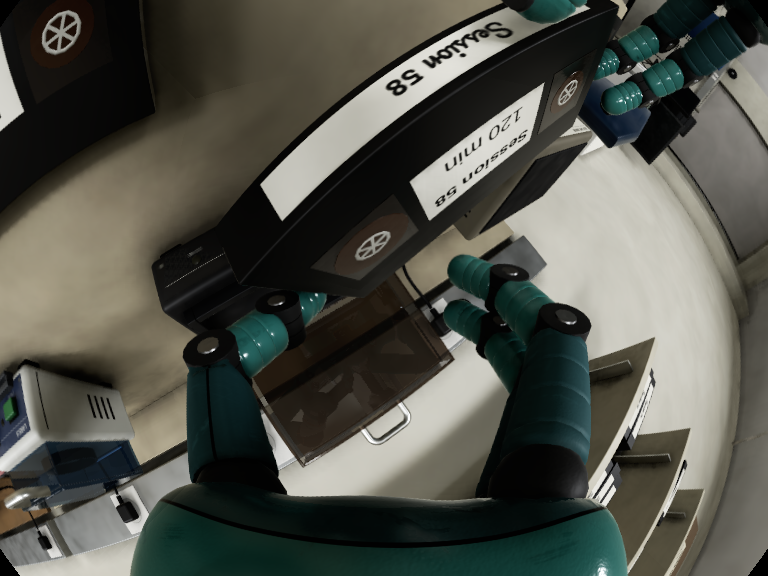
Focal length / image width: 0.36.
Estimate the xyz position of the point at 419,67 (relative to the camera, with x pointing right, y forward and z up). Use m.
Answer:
(0.010, 0.063, 0.064)

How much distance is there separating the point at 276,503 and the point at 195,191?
7.68 inches

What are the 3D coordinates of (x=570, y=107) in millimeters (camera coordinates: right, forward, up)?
(103, 107, 100)

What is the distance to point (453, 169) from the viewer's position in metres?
0.10

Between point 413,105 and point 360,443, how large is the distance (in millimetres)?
483

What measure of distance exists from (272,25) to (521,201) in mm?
417

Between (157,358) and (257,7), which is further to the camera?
(157,358)

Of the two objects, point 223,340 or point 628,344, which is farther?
point 628,344

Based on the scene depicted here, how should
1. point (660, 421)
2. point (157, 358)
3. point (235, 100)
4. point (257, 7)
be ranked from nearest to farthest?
point (257, 7)
point (235, 100)
point (157, 358)
point (660, 421)

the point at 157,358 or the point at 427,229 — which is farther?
the point at 157,358

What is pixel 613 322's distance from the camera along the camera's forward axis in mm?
653

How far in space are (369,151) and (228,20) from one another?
4.72 inches

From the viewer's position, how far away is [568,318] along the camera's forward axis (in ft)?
0.23

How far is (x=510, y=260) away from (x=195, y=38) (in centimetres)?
65.6

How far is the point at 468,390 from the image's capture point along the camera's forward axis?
19.65 inches

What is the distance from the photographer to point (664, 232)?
1057mm

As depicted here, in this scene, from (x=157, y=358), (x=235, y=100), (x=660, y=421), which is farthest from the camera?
(x=660, y=421)

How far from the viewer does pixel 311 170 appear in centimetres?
7.0

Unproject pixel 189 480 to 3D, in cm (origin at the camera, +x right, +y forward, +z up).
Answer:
(-32.0, 30.3, -31.7)

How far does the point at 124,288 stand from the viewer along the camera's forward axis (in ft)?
0.53

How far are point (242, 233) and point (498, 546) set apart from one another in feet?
0.30

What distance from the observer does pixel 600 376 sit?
17.59 inches

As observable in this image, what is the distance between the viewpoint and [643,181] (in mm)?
1285
